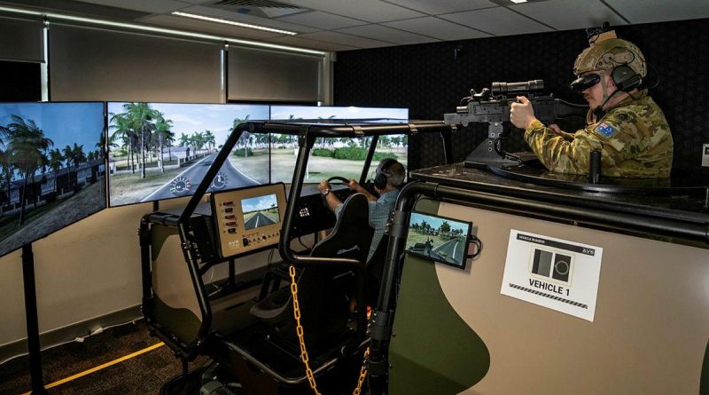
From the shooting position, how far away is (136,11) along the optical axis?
10.3ft

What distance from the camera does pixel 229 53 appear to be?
4348 mm

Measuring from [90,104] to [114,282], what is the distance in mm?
1502

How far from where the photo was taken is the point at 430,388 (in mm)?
1203

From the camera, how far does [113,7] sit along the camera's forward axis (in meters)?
3.03

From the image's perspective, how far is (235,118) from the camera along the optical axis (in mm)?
3783

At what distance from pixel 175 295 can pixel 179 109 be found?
139 centimetres

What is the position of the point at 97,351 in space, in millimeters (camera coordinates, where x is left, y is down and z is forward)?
(1761, 1055, 3236)

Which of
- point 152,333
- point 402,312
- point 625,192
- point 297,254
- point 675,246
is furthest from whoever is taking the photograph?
point 152,333

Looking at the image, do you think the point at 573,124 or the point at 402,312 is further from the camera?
the point at 573,124

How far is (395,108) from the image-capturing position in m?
4.63

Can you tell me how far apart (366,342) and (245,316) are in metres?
1.01

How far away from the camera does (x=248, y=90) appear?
4578 mm

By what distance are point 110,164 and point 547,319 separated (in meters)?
2.80

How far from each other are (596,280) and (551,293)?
0.10 m

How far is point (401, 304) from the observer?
129cm

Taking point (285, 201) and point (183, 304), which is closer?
point (183, 304)

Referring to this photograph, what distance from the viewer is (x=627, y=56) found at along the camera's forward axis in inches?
55.9

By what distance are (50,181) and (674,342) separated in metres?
2.58

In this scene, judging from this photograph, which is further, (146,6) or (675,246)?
(146,6)

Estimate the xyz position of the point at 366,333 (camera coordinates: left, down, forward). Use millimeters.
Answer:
(-66, 743, 2592)

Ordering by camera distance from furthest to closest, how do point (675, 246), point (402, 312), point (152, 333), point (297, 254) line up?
point (152, 333) → point (297, 254) → point (402, 312) → point (675, 246)

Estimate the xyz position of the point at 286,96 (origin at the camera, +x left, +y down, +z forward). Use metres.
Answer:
(0.71, -1.06, 4.98)
